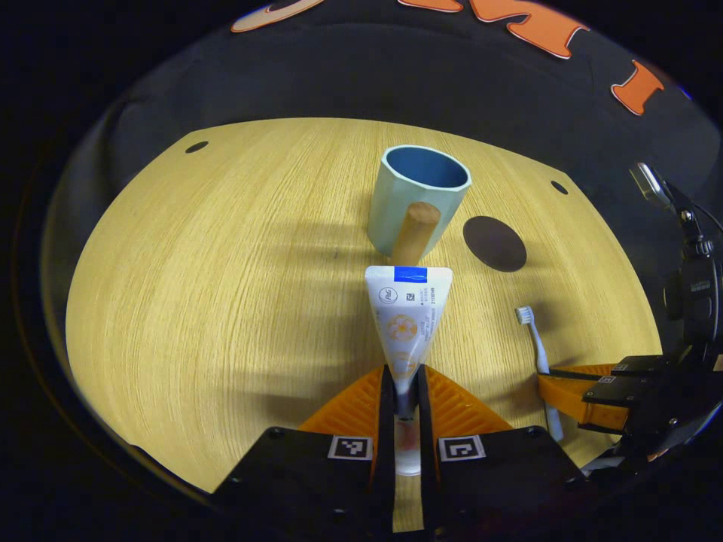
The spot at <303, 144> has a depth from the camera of 39.0 centimetres.
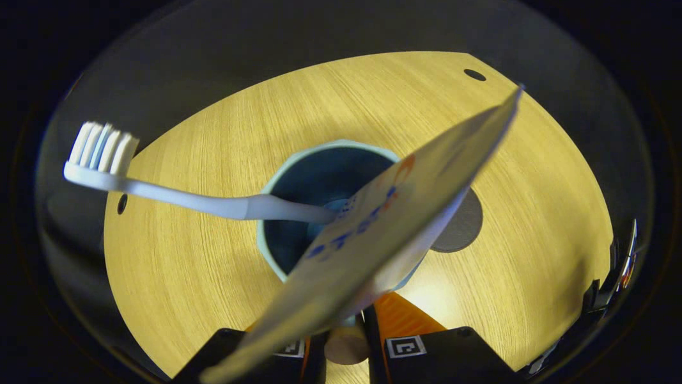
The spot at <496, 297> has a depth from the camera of 19.3 centimetres.
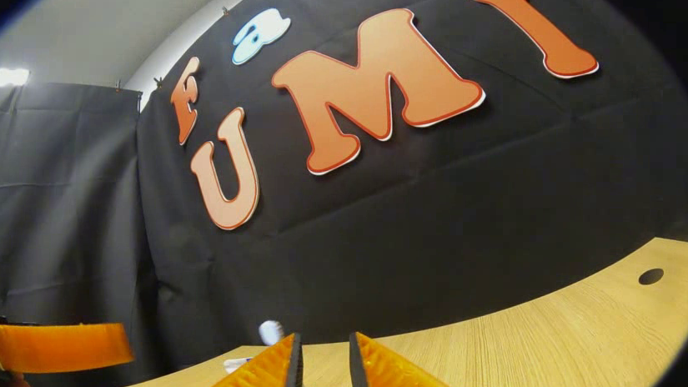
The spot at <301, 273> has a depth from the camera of 54.5 centimetres.
